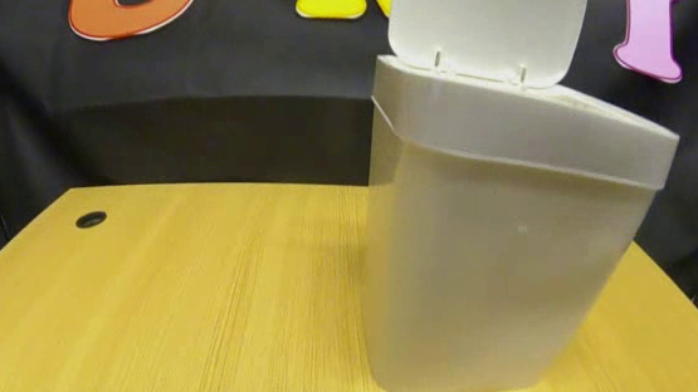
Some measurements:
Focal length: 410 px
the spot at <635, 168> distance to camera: 19.1 cm
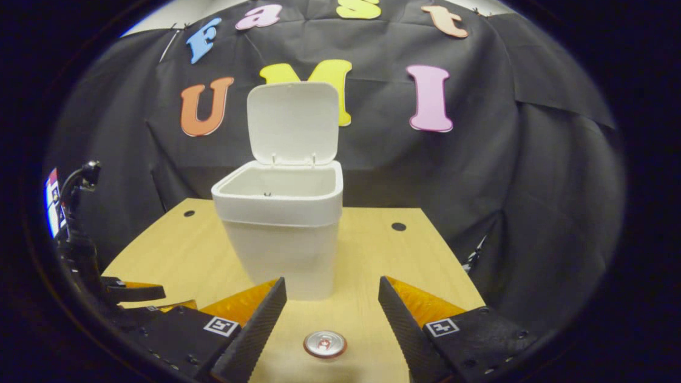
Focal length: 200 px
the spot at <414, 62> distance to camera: 51.1 cm
